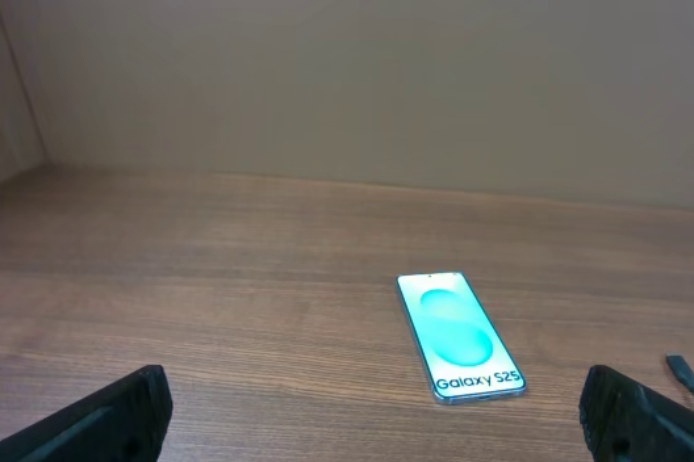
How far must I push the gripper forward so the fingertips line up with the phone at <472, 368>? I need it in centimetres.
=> ~17.4 centimetres
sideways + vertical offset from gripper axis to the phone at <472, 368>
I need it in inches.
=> 2.7 inches to the right and 6.2 inches down
